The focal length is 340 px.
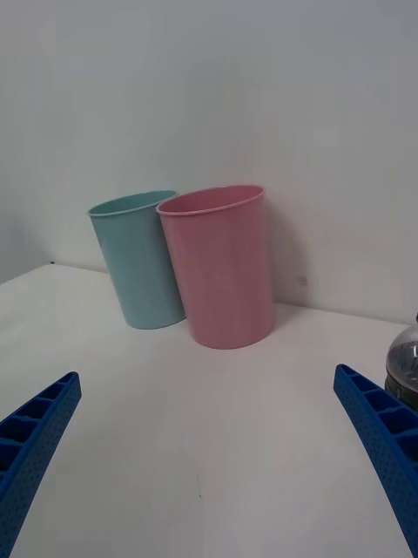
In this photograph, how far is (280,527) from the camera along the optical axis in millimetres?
288

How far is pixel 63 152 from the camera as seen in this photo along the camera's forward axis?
32.53 inches

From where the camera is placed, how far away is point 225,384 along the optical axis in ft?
1.52

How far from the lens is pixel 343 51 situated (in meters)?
0.42

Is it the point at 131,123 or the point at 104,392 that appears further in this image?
the point at 131,123

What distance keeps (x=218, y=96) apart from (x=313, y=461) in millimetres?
517

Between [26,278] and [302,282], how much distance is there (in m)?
0.84

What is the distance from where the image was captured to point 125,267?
577 millimetres

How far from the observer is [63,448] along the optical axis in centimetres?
40.9

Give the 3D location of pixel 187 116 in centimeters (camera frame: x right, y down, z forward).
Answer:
(-3.0, -28.2, 58.1)

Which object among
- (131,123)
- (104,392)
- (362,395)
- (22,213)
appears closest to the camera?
(362,395)

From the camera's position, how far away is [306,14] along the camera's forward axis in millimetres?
421

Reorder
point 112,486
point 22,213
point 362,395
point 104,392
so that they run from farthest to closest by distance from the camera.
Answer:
1. point 22,213
2. point 104,392
3. point 112,486
4. point 362,395

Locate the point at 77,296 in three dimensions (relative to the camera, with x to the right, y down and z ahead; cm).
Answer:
(-31.4, 3.5, 83.6)

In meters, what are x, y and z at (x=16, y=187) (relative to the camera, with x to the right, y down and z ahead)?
(-0.580, -0.290, 1.039)

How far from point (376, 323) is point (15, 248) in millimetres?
1201

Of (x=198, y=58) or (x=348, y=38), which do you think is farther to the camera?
(x=198, y=58)

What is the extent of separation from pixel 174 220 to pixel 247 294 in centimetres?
15.1

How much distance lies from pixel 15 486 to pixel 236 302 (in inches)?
16.89

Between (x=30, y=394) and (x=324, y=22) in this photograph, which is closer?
(x=324, y=22)

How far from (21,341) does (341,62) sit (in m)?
0.71

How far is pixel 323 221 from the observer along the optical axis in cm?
52.5

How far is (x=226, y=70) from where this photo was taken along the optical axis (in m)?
0.51
